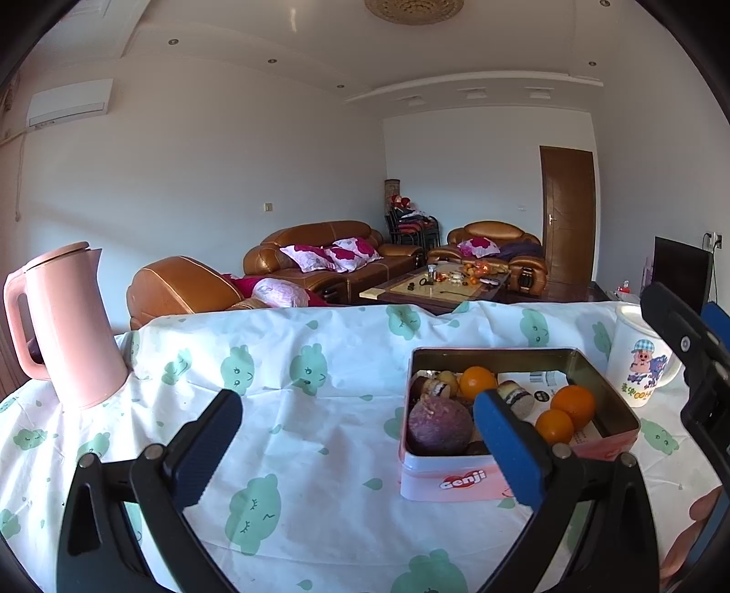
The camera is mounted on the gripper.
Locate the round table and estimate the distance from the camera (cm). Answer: no round table visible
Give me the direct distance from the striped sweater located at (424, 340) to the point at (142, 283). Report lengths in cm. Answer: not in frame
Please give distance of the point at (310, 436) from the point at (170, 120). Report lengths in cm. Answer: 274.0
I'd like the distance from the camera to the cloth-covered worktop located at (319, 456). Report lengths in cm. Answer: 20.4
